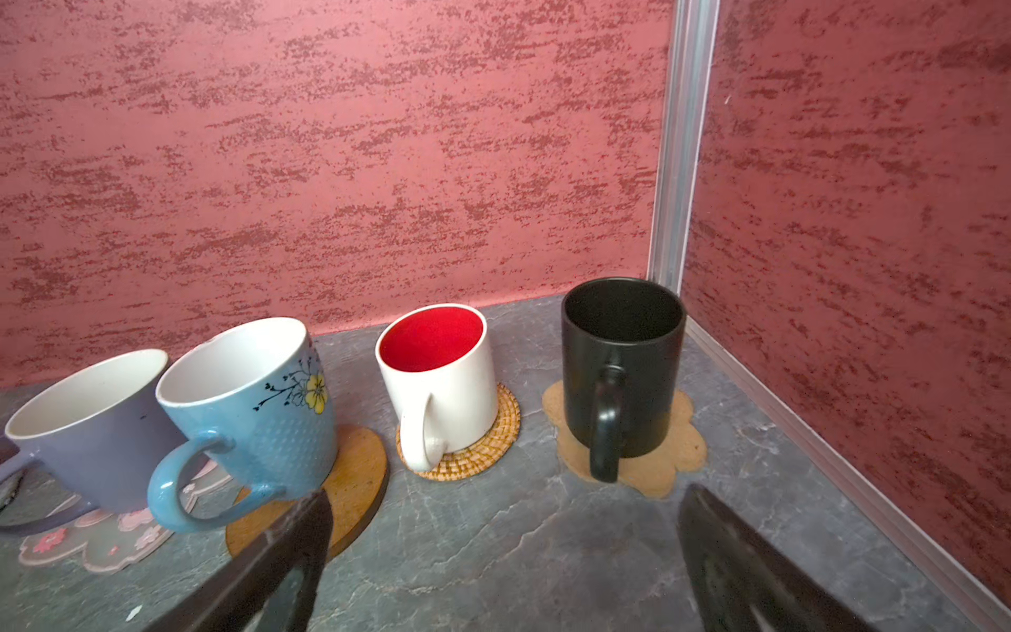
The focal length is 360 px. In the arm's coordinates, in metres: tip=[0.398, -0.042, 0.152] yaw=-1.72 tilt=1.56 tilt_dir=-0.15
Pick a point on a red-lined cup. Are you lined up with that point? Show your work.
Red-lined cup: at (442, 382)
Where the gripper would land if it went straight down: below the picture
Gap right in the picture ≈ -0.047 m
Gap up in the picture ≈ 0.128 m
Picture right, in the arm's axes = (cos(yaw), sin(yaw)) = (cos(-1.72), sin(-1.72)) = (-0.149, -0.989)
Picture up, in the arm's axes = (-sin(yaw), cos(yaw)) = (0.989, -0.149)
Move = gap right × picture right + gap up × picture up = -0.047 × (-0.149, -0.989) + 0.128 × (0.989, -0.149) = (0.134, 0.027) m
Target = tip + move = (0.398, -0.042) + (0.134, 0.027) = (0.532, -0.015) m
Length of the move = √(0.134² + 0.027²) = 0.137 m
Lined up (within 0.02 m)? 0.137 ≥ 0.02, so no
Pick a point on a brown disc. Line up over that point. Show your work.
Brown disc: at (355, 480)
Where the gripper would land if it went straight down: below the picture
Gap right in the picture ≈ -0.125 m
Gap up in the picture ≈ 0.118 m
Picture right, in the arm's axes = (cos(yaw), sin(yaw)) = (cos(-1.72), sin(-1.72)) = (-0.149, -0.989)
Picture up, in the arm's axes = (-sin(yaw), cos(yaw)) = (0.989, -0.149)
Move = gap right × picture right + gap up × picture up = -0.125 × (-0.149, -0.989) + 0.118 × (0.989, -0.149) = (0.135, 0.106) m
Target = tip + move = (0.398, -0.042) + (0.135, 0.106) = (0.533, 0.064) m
Length of the move = √(0.135² + 0.106²) = 0.172 m
Already lined up (within 0.02 m)? 0.172 ≥ 0.02, so no
